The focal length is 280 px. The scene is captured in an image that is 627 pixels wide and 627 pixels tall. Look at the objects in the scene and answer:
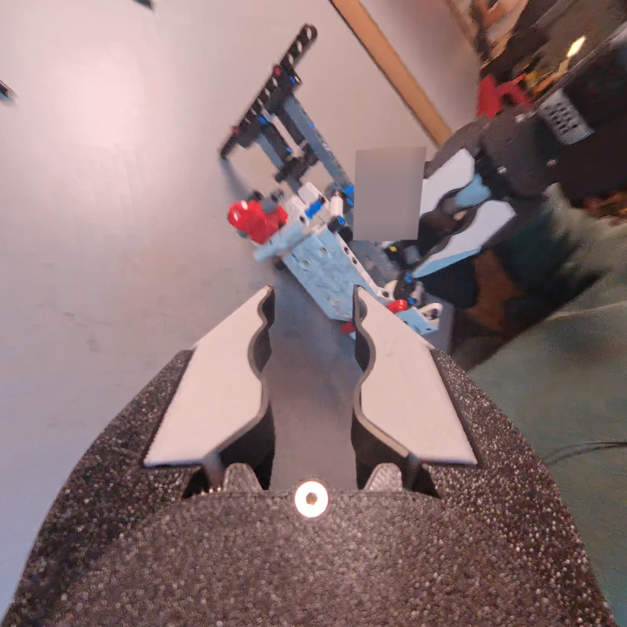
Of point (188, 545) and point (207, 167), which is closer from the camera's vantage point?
point (188, 545)

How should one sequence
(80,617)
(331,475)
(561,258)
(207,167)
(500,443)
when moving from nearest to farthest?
(80,617)
(500,443)
(331,475)
(207,167)
(561,258)

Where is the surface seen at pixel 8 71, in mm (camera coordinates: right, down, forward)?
(-166, -131, 161)

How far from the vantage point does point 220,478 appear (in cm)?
6.4

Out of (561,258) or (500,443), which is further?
(561,258)

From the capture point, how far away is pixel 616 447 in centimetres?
17.7

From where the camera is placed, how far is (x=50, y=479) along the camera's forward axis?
112 millimetres

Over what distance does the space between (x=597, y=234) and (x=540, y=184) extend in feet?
0.647

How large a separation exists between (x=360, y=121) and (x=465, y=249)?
28.2 cm

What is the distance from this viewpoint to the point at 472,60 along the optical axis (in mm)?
1083

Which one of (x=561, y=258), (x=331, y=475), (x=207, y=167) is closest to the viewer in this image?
(x=331, y=475)

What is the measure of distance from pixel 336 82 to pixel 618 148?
34.90 inches

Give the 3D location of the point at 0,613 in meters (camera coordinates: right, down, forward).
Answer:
(-0.105, 0.101, 0.094)

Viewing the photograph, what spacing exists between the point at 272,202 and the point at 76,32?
0.590 ft

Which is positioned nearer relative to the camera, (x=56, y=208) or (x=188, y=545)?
(x=188, y=545)

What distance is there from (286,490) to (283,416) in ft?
0.135

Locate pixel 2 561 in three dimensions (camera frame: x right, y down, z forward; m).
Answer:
(-0.109, 0.087, 0.098)

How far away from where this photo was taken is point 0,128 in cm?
14.9

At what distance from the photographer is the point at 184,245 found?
18.3cm

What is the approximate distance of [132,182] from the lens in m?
0.178

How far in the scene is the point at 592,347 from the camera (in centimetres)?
22.8

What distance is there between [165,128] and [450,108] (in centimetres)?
65.7

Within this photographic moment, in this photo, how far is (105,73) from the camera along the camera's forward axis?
0.195m
